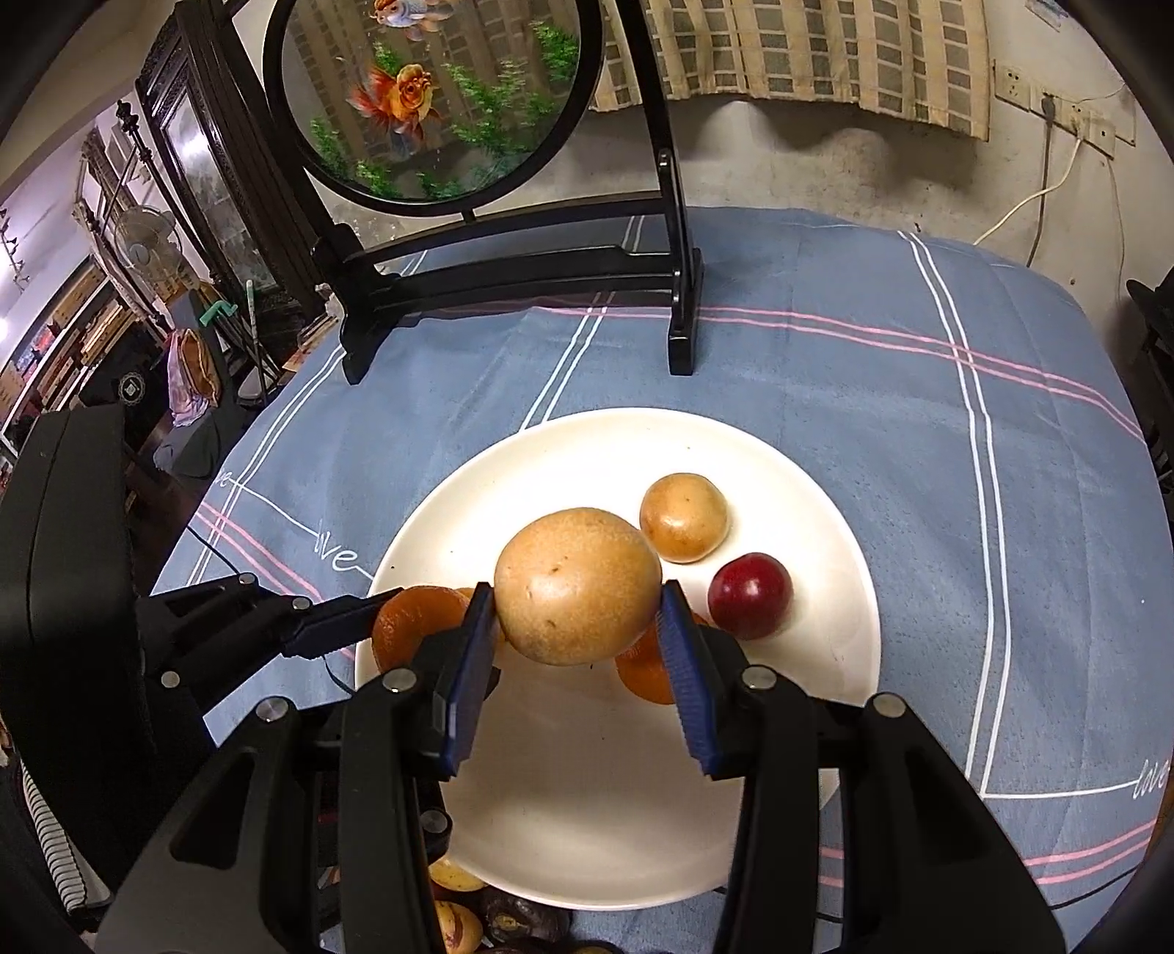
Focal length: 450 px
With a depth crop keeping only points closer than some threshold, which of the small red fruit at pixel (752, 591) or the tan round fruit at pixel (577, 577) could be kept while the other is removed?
The tan round fruit
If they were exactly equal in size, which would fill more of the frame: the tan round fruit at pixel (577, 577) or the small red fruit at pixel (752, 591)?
The tan round fruit
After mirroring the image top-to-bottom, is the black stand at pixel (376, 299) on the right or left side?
Left
